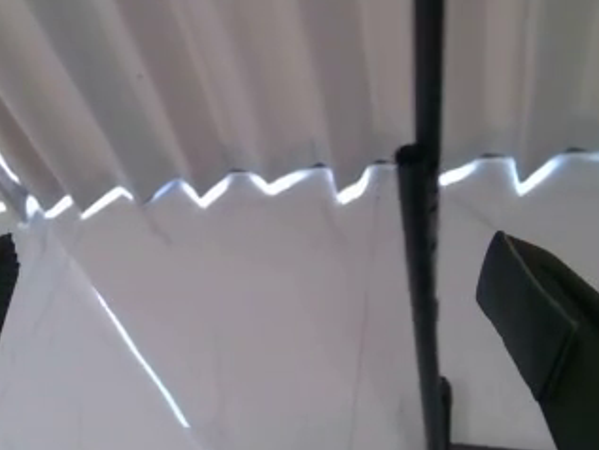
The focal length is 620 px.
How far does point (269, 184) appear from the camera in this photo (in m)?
1.491

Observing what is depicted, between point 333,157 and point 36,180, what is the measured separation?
75.8 cm

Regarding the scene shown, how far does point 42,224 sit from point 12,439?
593 millimetres

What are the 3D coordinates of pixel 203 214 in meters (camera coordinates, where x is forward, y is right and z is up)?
(1.470, -0.236, 0.024)

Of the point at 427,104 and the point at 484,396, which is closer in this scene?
the point at 427,104

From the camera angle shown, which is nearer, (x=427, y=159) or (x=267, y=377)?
(x=427, y=159)

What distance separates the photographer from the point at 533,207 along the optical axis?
1.361 meters

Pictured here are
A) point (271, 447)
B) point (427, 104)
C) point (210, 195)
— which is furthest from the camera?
point (210, 195)

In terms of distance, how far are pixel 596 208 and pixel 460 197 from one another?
255mm

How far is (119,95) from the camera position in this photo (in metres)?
1.334

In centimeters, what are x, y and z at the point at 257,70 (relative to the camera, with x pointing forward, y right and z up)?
(127.6, -9.0, 31.1)

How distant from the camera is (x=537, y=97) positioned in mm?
1278

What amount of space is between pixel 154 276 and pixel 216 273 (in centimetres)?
15.0

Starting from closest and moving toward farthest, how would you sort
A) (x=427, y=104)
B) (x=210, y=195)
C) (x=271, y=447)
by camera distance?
(x=427, y=104)
(x=271, y=447)
(x=210, y=195)

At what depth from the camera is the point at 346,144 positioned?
4.617ft

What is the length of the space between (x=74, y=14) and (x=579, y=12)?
916 millimetres

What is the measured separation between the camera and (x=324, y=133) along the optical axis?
138.6 centimetres

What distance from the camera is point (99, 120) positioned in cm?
134.9

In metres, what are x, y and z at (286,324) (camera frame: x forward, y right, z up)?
(1.254, -0.031, -0.204)

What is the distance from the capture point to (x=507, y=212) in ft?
4.468

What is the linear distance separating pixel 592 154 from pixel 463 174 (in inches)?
10.02

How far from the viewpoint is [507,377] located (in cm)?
112.9

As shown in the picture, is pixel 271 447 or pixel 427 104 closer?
pixel 427 104
